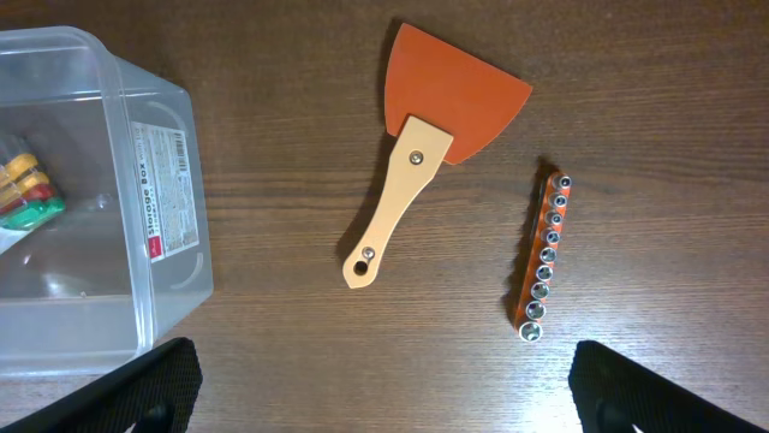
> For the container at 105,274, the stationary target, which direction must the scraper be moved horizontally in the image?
left
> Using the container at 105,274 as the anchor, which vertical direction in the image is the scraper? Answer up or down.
up
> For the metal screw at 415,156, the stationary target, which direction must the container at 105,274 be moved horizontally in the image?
right
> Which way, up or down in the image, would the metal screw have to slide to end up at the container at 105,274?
down
